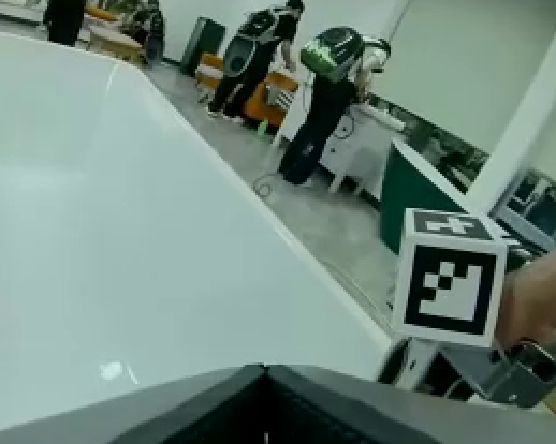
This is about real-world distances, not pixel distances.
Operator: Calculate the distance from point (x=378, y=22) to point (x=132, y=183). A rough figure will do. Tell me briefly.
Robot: roughly 334 cm
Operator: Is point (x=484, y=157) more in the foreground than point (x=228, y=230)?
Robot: No.
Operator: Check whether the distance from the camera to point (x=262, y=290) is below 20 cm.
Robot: No.
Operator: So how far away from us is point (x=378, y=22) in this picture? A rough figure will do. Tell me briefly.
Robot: 305 cm or so.
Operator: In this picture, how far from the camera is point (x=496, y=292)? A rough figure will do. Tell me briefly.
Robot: Close to 18 cm.
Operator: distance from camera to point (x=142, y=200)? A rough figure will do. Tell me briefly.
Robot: 76 cm from the camera.
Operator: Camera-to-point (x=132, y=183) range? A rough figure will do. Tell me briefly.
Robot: About 82 cm.
